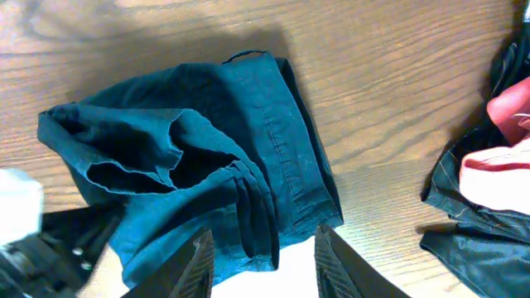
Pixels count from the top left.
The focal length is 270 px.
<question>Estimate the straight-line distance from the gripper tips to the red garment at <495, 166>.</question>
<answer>approximately 0.284 m</answer>
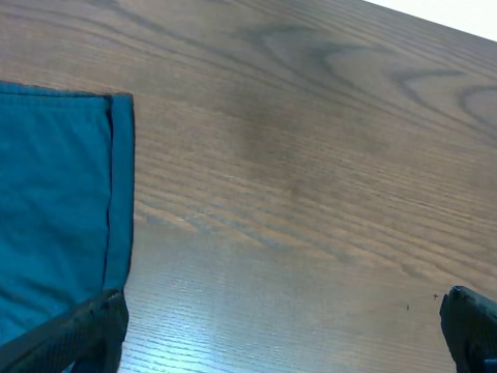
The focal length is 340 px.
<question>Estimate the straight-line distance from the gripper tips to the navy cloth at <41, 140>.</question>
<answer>approximately 0.376 m</answer>
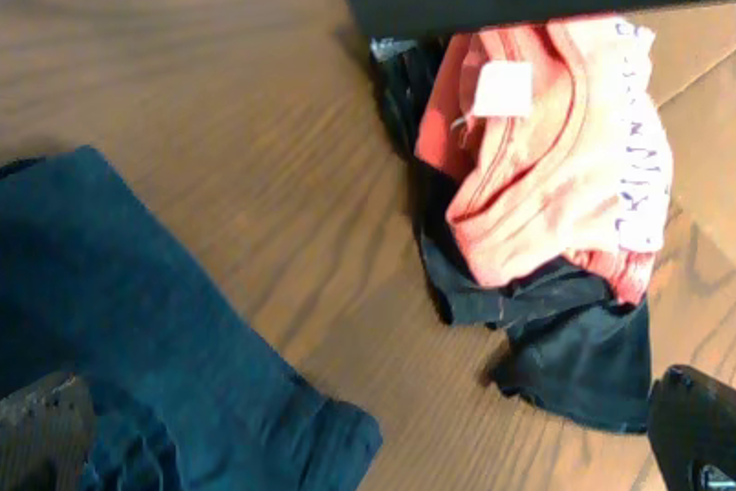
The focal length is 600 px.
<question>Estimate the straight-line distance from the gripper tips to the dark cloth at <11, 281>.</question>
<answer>approximately 0.211 m</answer>
